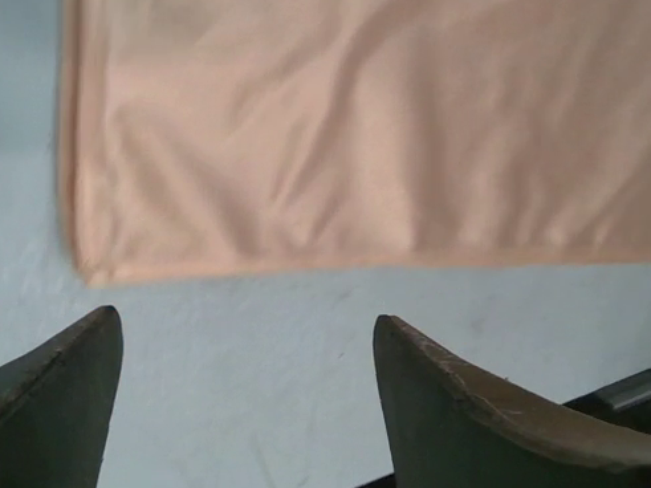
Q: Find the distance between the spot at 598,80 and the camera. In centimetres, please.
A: 30.7
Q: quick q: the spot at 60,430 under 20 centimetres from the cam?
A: Yes
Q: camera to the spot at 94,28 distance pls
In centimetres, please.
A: 16.3
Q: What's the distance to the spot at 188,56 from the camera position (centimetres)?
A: 18.3
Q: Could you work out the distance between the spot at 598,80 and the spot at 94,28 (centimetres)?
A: 25.0
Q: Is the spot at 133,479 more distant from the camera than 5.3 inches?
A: Yes
